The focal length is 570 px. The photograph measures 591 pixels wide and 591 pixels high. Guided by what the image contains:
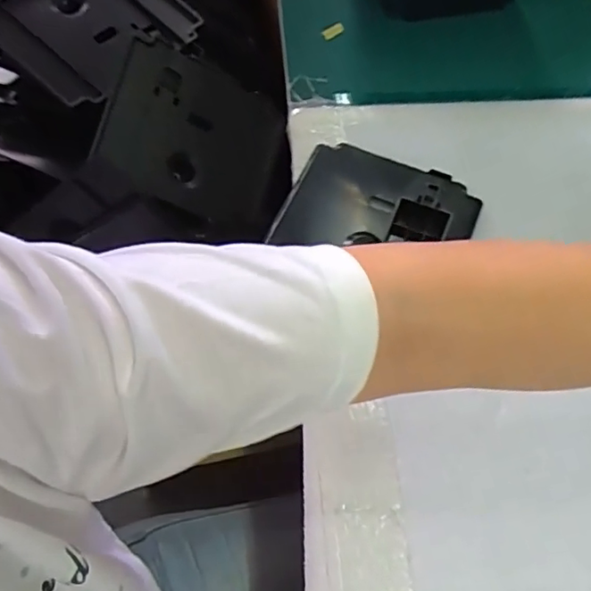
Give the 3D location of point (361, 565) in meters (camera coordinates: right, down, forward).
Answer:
(0.043, 0.176, 0.364)

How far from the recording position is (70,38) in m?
0.52

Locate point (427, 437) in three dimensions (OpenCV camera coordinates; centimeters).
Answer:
(9.2, 9.9, 39.2)

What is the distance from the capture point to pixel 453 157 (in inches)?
20.11

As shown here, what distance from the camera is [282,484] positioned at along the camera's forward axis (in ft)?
2.04

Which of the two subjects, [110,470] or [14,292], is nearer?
[14,292]

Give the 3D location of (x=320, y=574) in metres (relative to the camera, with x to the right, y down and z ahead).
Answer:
(0.017, 0.182, 0.363)

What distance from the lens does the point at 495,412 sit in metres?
0.40

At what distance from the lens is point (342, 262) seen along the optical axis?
24.2 centimetres

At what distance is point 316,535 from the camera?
1.224 ft

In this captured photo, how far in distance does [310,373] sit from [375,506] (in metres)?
0.20

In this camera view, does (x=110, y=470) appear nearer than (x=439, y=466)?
Yes

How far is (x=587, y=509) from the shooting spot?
38.1cm

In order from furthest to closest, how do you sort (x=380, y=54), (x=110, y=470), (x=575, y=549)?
(x=380, y=54) > (x=575, y=549) > (x=110, y=470)

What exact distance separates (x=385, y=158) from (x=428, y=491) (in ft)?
0.96

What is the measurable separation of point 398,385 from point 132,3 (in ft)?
1.54

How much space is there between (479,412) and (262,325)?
24.3 centimetres

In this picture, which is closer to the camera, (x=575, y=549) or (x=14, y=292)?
(x=14, y=292)

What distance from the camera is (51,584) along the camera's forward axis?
24.9 cm

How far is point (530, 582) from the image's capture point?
360 mm

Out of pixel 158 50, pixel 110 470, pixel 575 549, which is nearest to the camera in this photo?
pixel 110 470

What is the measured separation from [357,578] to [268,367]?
217mm

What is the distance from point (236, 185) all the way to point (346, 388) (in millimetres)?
324
